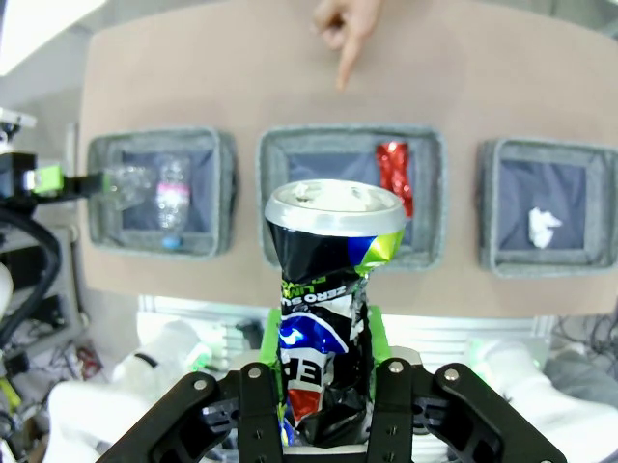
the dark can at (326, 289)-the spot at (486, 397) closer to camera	The spot at (486, 397)
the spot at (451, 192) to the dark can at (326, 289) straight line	52 centimetres
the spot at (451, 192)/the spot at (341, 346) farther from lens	The spot at (451, 192)
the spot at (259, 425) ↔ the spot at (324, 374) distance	4 centimetres
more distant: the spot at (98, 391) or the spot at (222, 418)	The spot at (98, 391)
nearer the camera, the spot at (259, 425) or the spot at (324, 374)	The spot at (259, 425)
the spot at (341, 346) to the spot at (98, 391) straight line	59 centimetres
